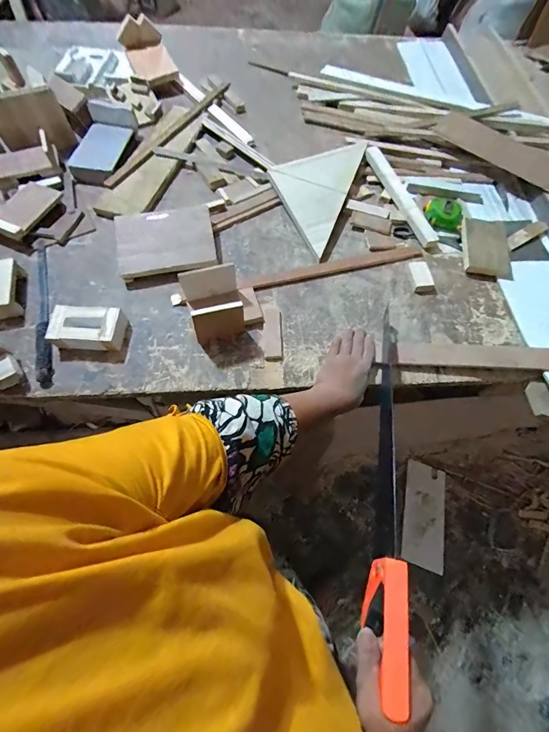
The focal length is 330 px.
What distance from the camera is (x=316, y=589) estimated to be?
115.4 centimetres

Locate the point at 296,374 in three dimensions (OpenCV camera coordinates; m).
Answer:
(0.038, 0.014, 0.562)

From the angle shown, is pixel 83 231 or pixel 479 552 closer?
pixel 83 231

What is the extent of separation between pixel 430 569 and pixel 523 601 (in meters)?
0.321

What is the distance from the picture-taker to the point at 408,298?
0.636 metres

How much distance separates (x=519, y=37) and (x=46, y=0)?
71.76 inches

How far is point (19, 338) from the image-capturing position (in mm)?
573

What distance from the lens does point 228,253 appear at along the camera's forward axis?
655 mm

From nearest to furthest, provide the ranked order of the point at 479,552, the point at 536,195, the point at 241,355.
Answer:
1. the point at 241,355
2. the point at 536,195
3. the point at 479,552

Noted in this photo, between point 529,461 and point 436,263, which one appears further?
point 529,461

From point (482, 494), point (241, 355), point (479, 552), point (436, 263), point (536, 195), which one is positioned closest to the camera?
point (241, 355)

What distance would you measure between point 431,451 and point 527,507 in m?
0.388

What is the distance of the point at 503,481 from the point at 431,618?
1.904 ft

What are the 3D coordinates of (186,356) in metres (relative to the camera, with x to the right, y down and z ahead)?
(-0.153, -0.016, 0.569)

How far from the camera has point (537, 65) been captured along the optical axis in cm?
104.1

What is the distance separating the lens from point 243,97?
0.872 metres

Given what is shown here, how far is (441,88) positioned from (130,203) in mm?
993

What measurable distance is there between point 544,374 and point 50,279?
910 mm

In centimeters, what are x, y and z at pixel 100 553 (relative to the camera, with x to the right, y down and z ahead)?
(-8.9, 9.6, 16.8)

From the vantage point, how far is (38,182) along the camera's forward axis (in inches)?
27.70

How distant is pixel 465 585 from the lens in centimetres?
115.0

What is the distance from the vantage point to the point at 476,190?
2.536 feet
